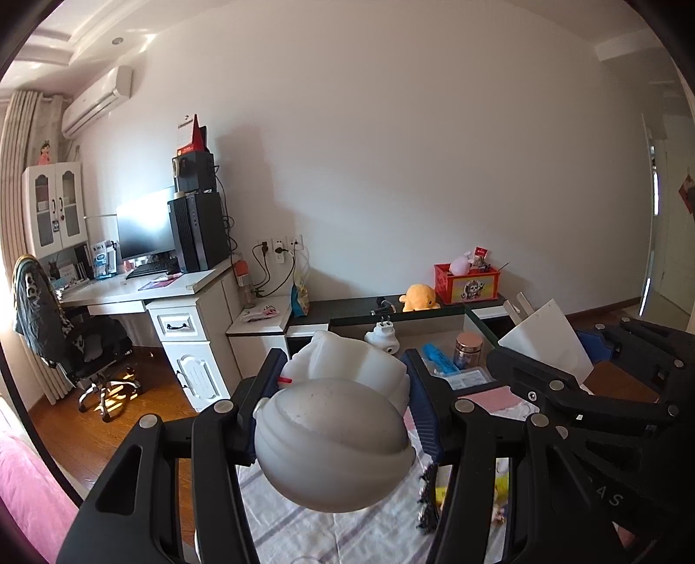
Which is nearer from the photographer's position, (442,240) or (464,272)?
(464,272)

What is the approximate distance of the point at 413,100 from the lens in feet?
3.94

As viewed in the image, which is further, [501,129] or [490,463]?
[501,129]

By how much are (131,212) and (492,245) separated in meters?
2.25

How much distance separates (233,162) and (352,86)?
2.636 feet

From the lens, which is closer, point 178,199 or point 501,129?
point 178,199

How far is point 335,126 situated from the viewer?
4.141 ft

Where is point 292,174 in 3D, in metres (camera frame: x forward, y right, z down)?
(1.346, -0.263, -0.600)

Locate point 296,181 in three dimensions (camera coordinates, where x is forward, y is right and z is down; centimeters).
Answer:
(135.7, -24.1, -56.1)

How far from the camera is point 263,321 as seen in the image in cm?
127.2

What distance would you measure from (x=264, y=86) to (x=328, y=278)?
1209 millimetres

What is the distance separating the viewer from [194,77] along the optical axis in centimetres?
112.1

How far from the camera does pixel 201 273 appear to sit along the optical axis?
1.13 meters

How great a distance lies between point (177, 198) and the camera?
1.04 m

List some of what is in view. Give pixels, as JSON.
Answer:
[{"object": "cloth-covered table", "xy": [339, 533]}]

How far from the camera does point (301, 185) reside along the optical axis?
53.70 inches

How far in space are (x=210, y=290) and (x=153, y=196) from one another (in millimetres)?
748

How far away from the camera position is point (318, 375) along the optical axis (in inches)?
3.64
